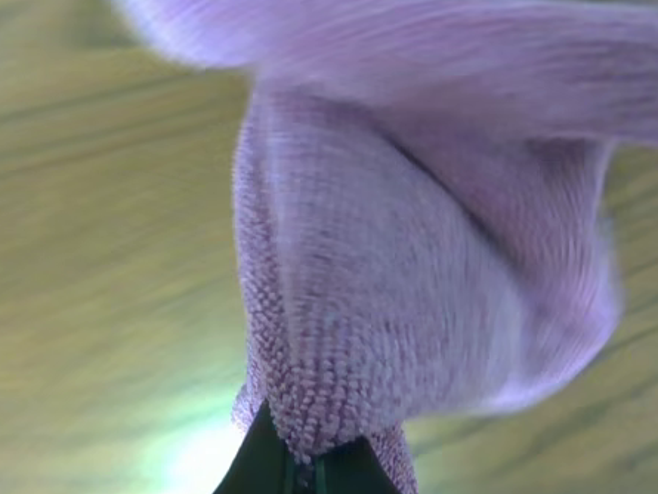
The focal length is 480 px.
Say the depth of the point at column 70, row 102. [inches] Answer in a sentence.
The point at column 70, row 102 lies at roughly 9.7 inches from the camera.
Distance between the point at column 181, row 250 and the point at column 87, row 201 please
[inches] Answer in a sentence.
The distance from the point at column 181, row 250 to the point at column 87, row 201 is 2.3 inches.
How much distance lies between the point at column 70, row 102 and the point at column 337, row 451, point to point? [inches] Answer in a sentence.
From the point at column 70, row 102 to the point at column 337, row 451 it is 9.9 inches.
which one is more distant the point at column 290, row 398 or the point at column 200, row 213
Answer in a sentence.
Seen from the camera, of the point at column 290, row 398 and the point at column 200, row 213 the further one is the point at column 200, row 213.
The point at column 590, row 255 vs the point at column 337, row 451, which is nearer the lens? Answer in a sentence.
In this photo, of the point at column 590, row 255 and the point at column 337, row 451, the one closer to the camera is the point at column 337, row 451.
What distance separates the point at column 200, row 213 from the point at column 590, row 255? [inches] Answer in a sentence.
Between the point at column 200, row 213 and the point at column 590, row 255, the distance is 7.0 inches.
